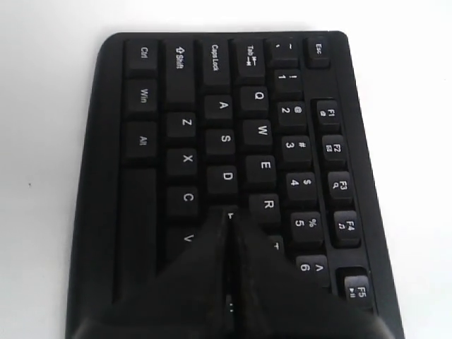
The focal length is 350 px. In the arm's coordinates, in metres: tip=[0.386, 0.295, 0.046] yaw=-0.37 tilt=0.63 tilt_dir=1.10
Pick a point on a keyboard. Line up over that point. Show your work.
Keyboard: at (206, 121)
Going straight down, the gripper lands at: (221, 252)
Gap right in the image ≈ -0.008 m
Gap up in the image ≈ 0.065 m
Image right, in the arm's axes = (cos(yaw), sin(yaw)) = (cos(-0.37), sin(-0.37)) = (0.932, -0.362)
Image up, in the arm's axes = (-sin(yaw), cos(yaw)) = (0.362, 0.932)
Move = gap right * image right + gap up * image up = -0.008 * (0.932, -0.362) + 0.065 * (0.362, 0.932) = (0.016, 0.063) m
Target = tip + move = (0.386, 0.295) + (0.016, 0.063) = (0.402, 0.358) m
Distance to move = sqrt(0.016^2 + 0.063^2) = 0.065 m
Lined up to begin with (within 0.02 m)? 0.065 >= 0.02, so no
